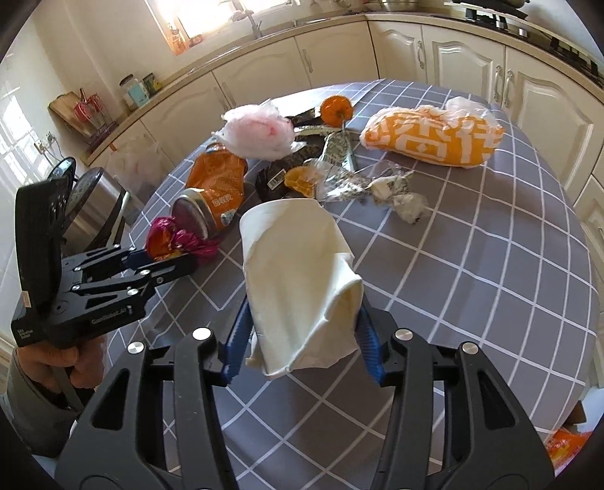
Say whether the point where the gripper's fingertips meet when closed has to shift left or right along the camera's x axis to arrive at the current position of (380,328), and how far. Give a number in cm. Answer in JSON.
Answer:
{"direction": "right", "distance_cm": 2.9}

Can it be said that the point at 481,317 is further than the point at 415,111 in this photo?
No

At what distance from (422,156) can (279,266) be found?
0.154 m

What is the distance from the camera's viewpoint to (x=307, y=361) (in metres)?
0.098

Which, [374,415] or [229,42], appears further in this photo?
[229,42]

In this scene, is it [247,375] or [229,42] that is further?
[229,42]

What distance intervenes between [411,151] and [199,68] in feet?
3.687

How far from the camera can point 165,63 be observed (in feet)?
3.406

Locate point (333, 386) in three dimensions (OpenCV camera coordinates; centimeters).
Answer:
(1.7, 8.9, 11.3)

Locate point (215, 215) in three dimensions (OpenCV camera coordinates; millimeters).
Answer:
(-75, -15, 188)

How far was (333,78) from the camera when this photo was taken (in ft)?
3.425

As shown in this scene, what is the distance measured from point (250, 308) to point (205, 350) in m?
0.035

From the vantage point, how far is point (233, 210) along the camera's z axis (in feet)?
0.655

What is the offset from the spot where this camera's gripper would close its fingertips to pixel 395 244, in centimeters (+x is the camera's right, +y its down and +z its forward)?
(6.3, -2.8, 2.6)

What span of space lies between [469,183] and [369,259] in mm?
113

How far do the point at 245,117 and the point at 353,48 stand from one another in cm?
118.9

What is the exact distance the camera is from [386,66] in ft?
3.212

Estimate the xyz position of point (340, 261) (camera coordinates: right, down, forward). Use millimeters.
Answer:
(16, 12, 100)

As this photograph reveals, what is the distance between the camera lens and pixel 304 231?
111mm

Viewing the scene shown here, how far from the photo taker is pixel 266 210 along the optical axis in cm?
11.8

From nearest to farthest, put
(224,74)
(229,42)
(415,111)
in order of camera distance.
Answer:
(415,111)
(224,74)
(229,42)

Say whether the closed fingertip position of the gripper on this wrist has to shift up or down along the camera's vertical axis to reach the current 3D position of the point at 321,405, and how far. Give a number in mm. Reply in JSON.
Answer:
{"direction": "down", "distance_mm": 64}

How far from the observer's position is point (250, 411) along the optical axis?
0.114 m

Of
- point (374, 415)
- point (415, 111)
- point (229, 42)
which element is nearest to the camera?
point (374, 415)

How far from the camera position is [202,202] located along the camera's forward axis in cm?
18.4

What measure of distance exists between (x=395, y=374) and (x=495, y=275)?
112 millimetres

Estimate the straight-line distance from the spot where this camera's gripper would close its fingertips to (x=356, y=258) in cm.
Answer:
4.9
